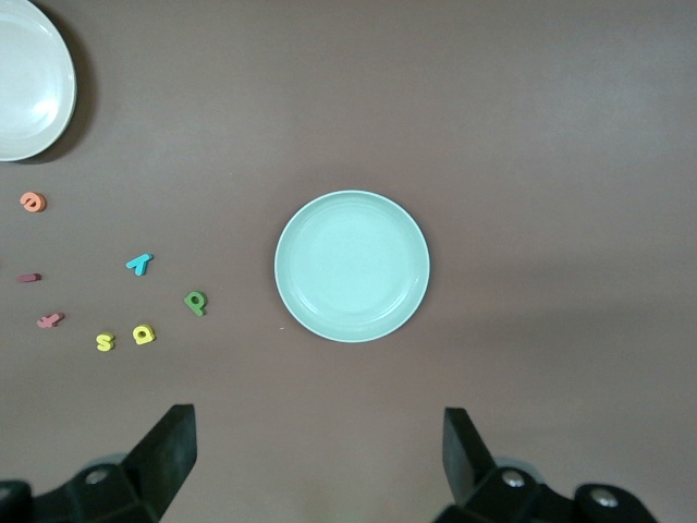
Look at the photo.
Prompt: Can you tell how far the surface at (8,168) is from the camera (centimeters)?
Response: The surface at (8,168) is at a depth of 55.0 cm.

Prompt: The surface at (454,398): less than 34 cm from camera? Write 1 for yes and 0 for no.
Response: 0

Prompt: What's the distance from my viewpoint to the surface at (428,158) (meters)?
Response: In camera coordinates, the surface at (428,158) has a depth of 0.536 m.

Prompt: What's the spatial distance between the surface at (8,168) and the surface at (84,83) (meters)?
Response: The real-world distance between the surface at (8,168) and the surface at (84,83) is approximately 0.155 m.

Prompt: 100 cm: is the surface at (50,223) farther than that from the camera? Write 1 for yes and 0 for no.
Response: 0

